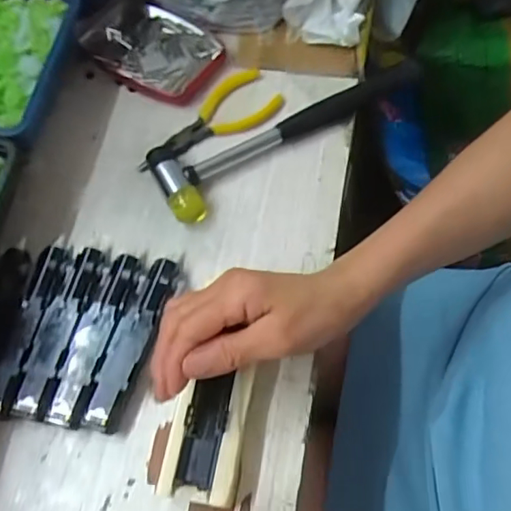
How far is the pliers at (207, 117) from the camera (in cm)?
43.7
